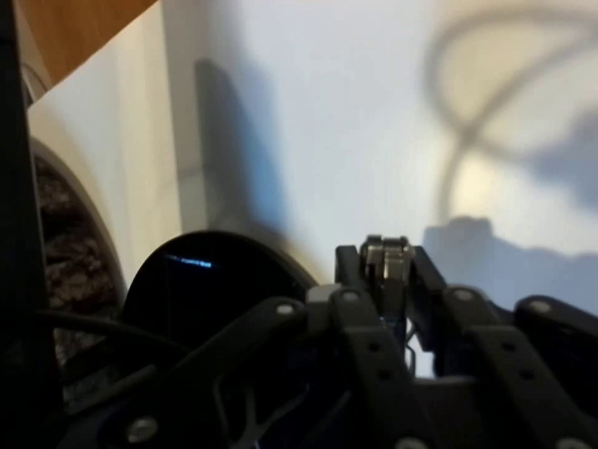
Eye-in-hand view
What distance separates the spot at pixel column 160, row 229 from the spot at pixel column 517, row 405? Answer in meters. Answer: 0.286
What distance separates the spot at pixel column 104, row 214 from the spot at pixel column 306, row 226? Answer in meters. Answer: 0.176
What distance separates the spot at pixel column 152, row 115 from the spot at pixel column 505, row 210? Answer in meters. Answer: 0.236
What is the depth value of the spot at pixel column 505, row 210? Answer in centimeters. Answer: 21.8
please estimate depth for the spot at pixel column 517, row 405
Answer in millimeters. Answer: 78
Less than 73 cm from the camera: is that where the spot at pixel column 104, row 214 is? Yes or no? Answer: yes
